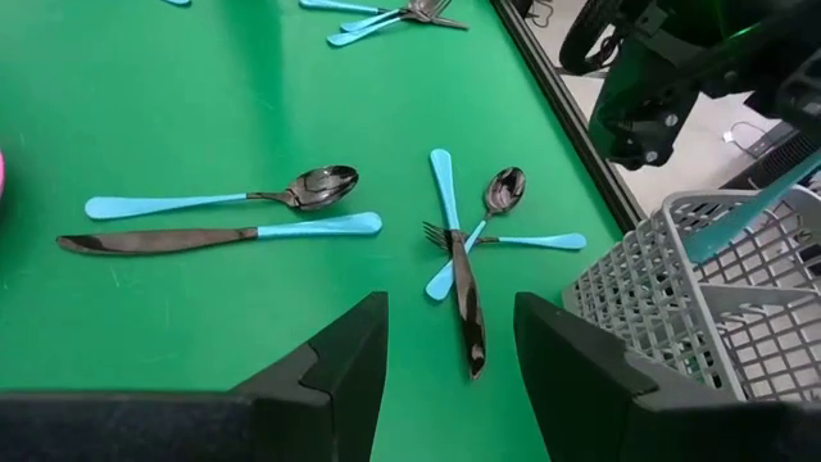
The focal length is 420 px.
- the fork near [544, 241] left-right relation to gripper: right
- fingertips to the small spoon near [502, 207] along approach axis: 29 centimeters
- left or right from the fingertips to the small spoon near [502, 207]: right
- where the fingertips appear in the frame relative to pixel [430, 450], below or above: above
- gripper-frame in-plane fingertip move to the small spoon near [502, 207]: 8 centimeters to the right; 6 centimeters down
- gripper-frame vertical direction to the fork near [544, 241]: down
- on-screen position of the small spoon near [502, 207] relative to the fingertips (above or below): above
